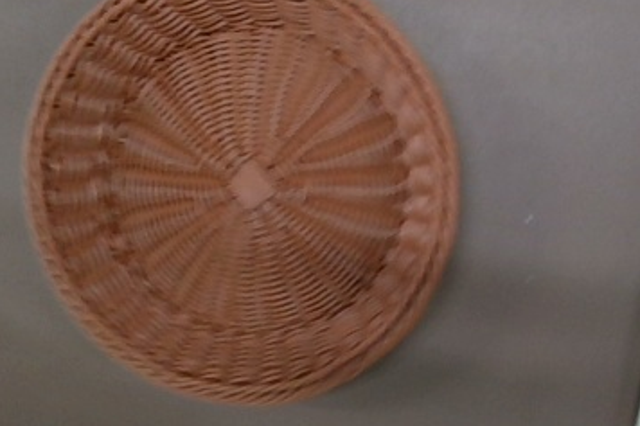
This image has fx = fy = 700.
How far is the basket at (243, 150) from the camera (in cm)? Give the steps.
Actual span ~ 29.0 cm
Edge pixels: (26, 180), (457, 180)
Span in the image = 457 - 26 = 431 px
Depth = focal length * actual span / span in the image = 700 * 29.0 / 431 = 47.1 cm
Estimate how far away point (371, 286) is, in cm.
48.9
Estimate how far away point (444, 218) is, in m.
0.442
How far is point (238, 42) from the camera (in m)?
0.484
